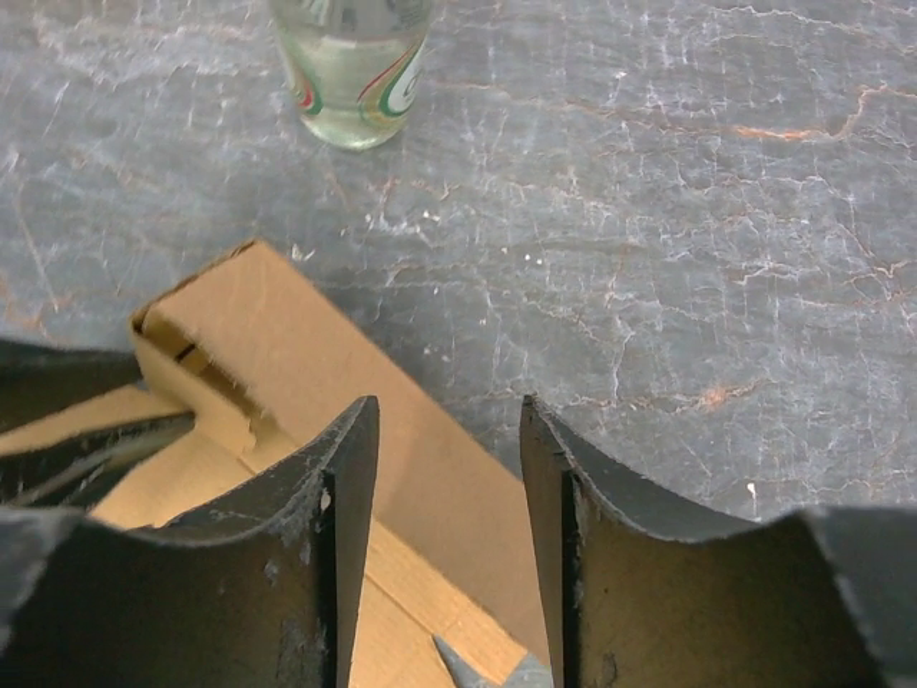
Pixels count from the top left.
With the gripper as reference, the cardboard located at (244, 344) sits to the left.
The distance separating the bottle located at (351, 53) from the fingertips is 5.9 inches.
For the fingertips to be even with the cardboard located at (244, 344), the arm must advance 1.4 inches.
